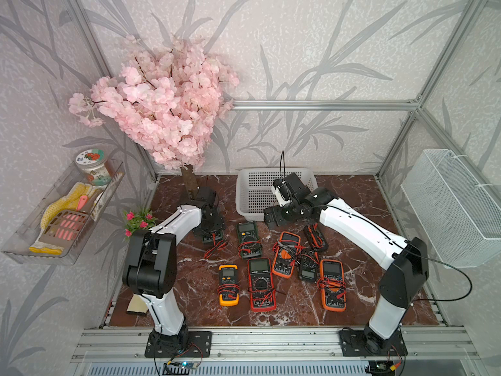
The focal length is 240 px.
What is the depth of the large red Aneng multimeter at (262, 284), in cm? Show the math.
Edges: (259, 257), (264, 311)
Physical span ≈ 18.8 cm
Apparent span = √((264 - 259)² + (311 - 257)²) = 54 px
Depth = focal length × physical span / apparent span = 240 × 18.8 / 54 = 83.6 cm
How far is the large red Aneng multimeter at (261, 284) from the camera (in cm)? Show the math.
Edges: (249, 285), (273, 283)
Physical span ≈ 8.5 cm
Apparent span = √((273 - 249)² + (285 - 283)²) = 24 px
Depth = focal length × physical span / apparent span = 240 × 8.5 / 24 = 85.0 cm
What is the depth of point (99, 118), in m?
0.63
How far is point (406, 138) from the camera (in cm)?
106.1
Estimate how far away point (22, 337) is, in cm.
58.4
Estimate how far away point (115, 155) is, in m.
0.96
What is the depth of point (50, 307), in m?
0.66
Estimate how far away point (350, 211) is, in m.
0.55
